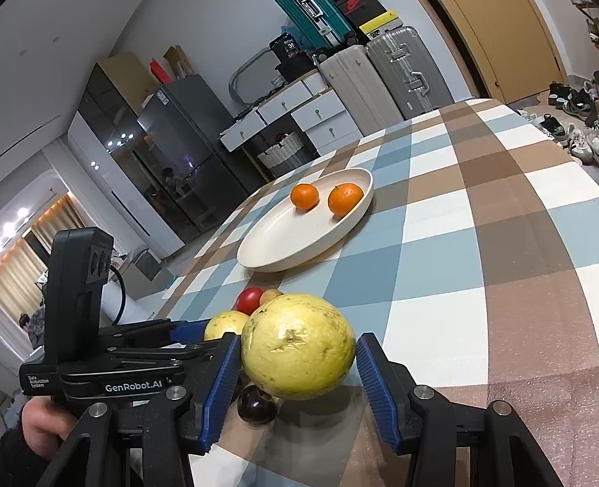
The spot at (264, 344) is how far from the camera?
Somewhere near 11.1 cm.
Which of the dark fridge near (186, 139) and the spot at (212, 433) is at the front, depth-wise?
The spot at (212, 433) is closer to the camera.
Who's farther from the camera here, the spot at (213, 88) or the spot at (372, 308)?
The spot at (213, 88) is the farther one.
